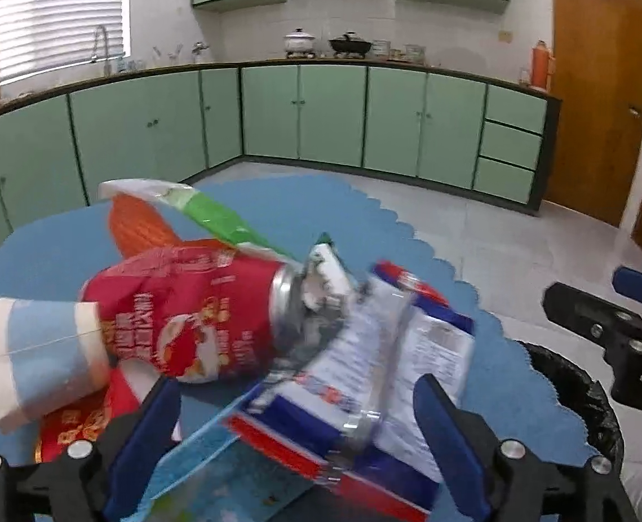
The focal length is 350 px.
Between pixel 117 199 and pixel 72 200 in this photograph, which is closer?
pixel 117 199

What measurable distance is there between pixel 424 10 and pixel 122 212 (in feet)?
8.903

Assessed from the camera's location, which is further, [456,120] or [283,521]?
[456,120]

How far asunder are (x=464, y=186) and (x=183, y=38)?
2385 mm

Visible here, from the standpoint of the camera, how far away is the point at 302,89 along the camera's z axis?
6.968 ft

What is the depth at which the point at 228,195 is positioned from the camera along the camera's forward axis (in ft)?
1.485

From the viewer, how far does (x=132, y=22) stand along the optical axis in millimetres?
1724

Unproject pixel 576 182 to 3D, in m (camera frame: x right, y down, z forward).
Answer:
(1.990, -0.651, 2.100)

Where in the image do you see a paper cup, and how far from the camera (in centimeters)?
(36, 361), 12.2 centimeters

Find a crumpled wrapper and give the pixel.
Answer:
[380,372]

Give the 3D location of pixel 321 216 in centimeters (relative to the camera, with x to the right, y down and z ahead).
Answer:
(0.0, -5.1, 39.2)

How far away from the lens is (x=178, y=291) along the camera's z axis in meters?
0.192

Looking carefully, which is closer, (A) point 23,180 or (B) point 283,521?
(B) point 283,521

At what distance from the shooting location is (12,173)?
964mm

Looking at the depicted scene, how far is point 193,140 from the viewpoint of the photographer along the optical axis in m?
1.988

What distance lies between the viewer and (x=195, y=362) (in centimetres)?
17.9

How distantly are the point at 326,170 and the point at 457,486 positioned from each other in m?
2.393

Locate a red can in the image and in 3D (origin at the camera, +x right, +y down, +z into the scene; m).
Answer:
(194, 317), at (-0.072, 0.031, 0.185)

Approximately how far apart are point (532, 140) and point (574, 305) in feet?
6.905

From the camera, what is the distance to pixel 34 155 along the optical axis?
1047 mm
